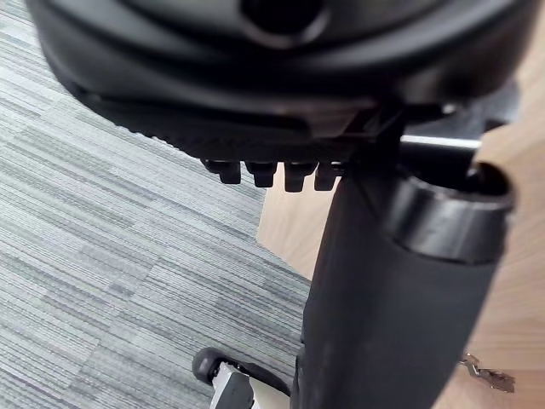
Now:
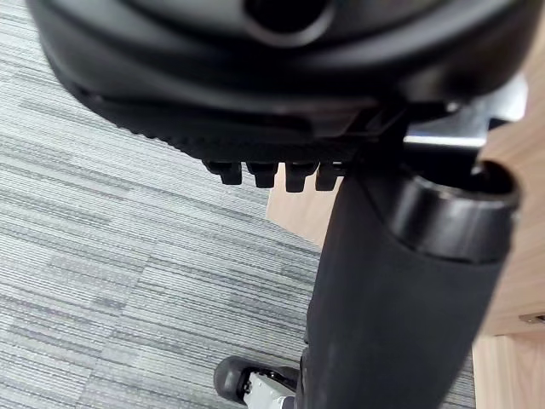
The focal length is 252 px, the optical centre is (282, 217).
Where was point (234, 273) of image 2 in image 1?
[224, 281]
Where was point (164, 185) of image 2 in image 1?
[181, 199]
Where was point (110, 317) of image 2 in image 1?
[120, 301]
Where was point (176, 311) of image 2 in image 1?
[172, 305]
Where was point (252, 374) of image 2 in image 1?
[222, 363]
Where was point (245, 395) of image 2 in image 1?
[213, 378]
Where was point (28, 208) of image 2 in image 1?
[71, 204]
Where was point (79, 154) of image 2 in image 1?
[118, 165]
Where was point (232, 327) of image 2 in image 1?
[214, 325]
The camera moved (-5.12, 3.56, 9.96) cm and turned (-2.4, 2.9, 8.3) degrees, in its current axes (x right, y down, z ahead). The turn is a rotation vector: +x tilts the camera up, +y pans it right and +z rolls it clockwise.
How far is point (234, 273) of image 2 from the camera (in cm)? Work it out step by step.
Match in image 1: (224, 281)
Lens distortion: small
Without the rotation = (224, 281) rotated by (2.4, -2.9, -8.3) degrees = (220, 279)
Parallax in x = 220 - 234 = -14 px
Pixels from centre = 220 - 282 = -62 px
Depth = (focal length * move right - pixels from centre * move ahead) / parallax = (252 * (-5.12) - (-62) * 9.96) / (-14) = (-1290.24 - (-617.52)) / (-14) = -672.72 / (-14) = 48.1 cm
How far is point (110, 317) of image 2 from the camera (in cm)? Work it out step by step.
Match in image 1: (120, 301)
Lens distortion: small
Without the rotation = (120, 301) rotated by (2.4, -2.9, -8.3) degrees = (118, 316)
Parallax in x = 118 - 110 = 8 px, too small to triangulate
Depth by eye ≈ 41.7 cm
